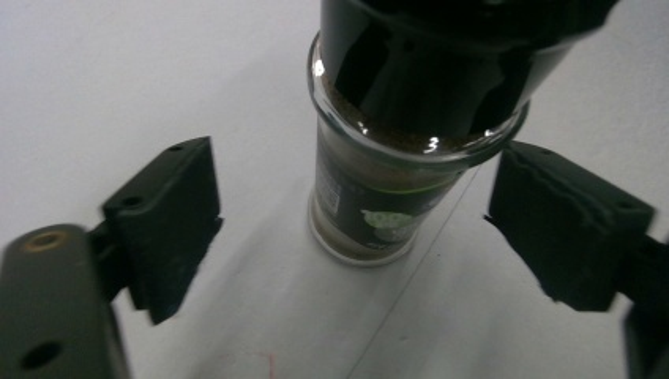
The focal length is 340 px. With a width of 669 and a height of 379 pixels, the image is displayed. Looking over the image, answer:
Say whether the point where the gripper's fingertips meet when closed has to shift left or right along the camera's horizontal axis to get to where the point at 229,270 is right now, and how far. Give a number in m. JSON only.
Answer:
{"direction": "left", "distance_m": 0.042}

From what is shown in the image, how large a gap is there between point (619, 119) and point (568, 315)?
10.6 centimetres

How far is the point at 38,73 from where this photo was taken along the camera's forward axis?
15.6 cm

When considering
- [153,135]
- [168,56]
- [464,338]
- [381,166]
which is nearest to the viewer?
[381,166]

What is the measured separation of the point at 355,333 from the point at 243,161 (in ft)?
0.26

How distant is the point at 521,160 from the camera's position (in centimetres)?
8.1

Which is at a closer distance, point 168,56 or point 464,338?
point 464,338

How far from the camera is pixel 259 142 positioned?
0.15m

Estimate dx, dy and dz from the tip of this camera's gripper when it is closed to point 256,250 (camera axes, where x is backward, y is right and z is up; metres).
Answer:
(-0.018, -0.034, -0.027)

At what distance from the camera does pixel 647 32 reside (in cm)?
19.7

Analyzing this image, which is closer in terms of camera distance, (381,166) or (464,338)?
(381,166)

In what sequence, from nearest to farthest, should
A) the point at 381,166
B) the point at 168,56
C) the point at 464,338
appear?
1. the point at 381,166
2. the point at 464,338
3. the point at 168,56

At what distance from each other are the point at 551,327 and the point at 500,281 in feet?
0.07

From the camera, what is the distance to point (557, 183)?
0.07m

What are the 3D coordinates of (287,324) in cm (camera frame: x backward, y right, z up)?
(-11.5, -1.6, -4.5)

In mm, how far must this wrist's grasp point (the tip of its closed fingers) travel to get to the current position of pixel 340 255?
31

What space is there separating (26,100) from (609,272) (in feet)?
0.70

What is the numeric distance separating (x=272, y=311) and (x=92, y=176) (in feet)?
0.30

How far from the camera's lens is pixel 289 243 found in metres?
0.13

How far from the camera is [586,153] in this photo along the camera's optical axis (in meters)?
0.15

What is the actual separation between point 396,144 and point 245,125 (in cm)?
10.6

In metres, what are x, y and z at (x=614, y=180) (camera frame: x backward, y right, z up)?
(-0.150, 0.123, 0.004)

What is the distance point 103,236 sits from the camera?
65 millimetres

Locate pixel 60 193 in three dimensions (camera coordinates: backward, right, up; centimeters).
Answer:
(-13.1, -10.6, -0.1)

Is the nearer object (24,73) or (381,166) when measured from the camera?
(381,166)

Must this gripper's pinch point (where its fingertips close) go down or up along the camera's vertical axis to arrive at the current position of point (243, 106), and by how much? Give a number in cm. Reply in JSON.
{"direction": "up", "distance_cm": 3.3}

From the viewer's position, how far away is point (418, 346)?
0.376 ft
